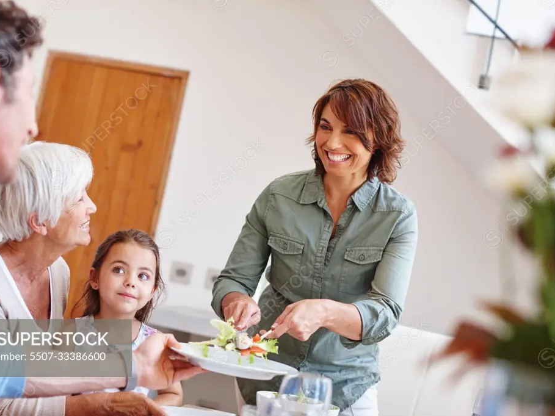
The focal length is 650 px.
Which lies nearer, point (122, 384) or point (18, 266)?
point (122, 384)

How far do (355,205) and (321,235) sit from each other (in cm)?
15

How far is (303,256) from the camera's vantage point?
2070 millimetres

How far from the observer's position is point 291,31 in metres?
4.38

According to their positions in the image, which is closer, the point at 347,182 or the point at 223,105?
the point at 347,182

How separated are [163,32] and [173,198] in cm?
117

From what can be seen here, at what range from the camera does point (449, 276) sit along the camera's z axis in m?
4.04

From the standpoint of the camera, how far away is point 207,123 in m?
4.39

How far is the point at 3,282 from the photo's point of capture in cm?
166

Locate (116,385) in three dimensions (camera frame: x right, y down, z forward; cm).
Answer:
(-37, 41, 148)

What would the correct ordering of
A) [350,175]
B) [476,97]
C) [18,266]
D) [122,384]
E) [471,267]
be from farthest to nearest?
[471,267] > [476,97] > [350,175] > [18,266] > [122,384]

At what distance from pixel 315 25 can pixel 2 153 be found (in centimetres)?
351

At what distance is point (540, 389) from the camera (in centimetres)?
58

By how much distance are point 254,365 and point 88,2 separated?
375 cm

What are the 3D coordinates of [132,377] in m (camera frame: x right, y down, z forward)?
(-0.33, 0.39, 1.49)

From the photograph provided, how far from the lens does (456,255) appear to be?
4.04m

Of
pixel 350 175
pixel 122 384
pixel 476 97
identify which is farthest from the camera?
pixel 476 97

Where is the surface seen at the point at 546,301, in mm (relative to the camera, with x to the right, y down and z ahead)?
(239, 83, 579)

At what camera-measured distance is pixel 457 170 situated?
160 inches

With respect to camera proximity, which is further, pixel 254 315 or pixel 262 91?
pixel 262 91

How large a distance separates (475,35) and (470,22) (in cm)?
10

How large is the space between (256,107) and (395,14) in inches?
48.9

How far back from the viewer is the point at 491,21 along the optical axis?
3325 millimetres
